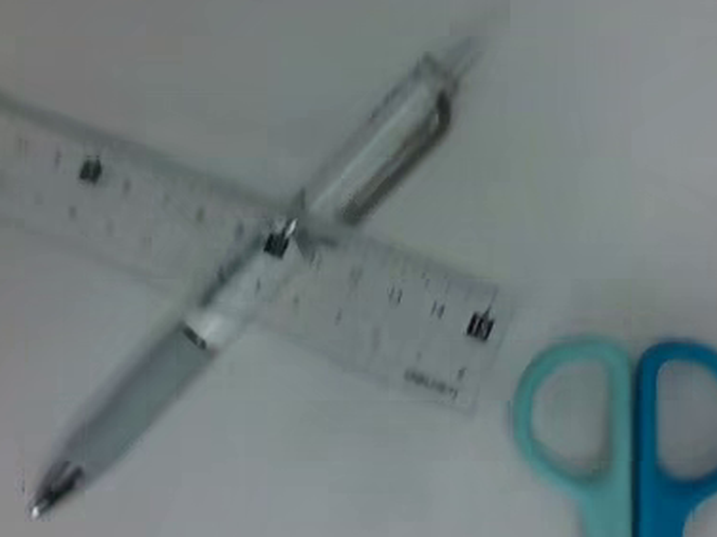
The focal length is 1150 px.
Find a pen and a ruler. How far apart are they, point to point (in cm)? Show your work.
Pen: at (412, 116), depth ≈ 26.3 cm
Ruler: at (382, 310), depth ≈ 26.4 cm
Offset across the image ≈ 4.5 cm
Depth offset = 26.4 − 26.3 = 0.1 cm
Distance = √(offset across the image² + depth offset²) = √(4.5² + 0.1²) = 4.5 cm
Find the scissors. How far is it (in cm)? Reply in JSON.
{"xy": [636, 505], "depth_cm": 24.9}
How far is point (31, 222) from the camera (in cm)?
27.6
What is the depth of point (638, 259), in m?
0.260
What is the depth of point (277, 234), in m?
0.261
